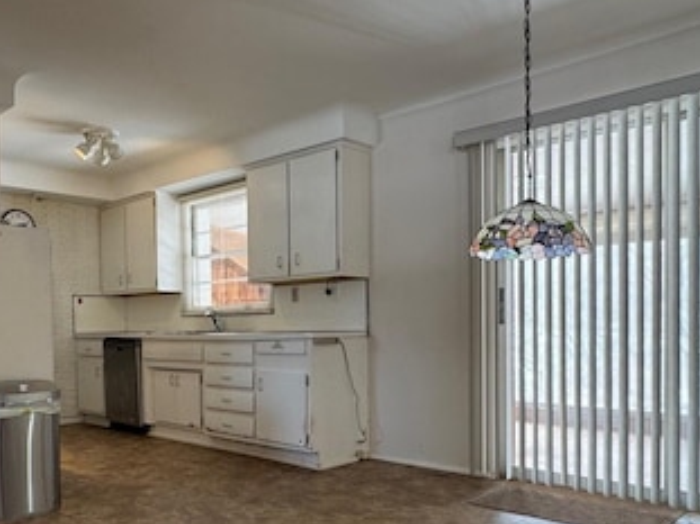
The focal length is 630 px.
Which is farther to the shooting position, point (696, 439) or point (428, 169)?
point (428, 169)

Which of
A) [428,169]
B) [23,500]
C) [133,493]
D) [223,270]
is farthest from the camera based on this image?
[223,270]

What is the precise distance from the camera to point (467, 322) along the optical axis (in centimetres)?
434

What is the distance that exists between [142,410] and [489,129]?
380 cm

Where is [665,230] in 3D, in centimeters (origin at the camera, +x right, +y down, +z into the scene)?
(164, -14, 367)

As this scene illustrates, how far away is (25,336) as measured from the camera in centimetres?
362

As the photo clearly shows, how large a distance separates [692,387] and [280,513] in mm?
2255

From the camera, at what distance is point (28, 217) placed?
19.5ft

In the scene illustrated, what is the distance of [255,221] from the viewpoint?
522cm

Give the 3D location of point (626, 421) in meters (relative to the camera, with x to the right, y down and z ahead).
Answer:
(1.52, 0.92, 3.70)

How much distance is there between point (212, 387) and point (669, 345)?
320 centimetres

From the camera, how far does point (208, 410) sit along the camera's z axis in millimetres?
5048

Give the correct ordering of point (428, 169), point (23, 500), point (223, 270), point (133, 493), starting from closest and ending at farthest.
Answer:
point (23, 500) → point (133, 493) → point (428, 169) → point (223, 270)

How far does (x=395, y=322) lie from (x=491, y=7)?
2183 mm

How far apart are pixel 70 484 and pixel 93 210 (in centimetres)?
381

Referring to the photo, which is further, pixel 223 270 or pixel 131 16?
pixel 223 270

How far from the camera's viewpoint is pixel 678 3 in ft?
11.4

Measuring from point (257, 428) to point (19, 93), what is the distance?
286cm

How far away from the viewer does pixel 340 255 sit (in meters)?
4.69

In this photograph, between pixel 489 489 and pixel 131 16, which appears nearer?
pixel 131 16

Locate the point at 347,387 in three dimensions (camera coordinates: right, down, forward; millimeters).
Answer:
(-37, 956, 4684)

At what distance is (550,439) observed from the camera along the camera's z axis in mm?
3979

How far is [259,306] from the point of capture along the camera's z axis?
18.4 feet
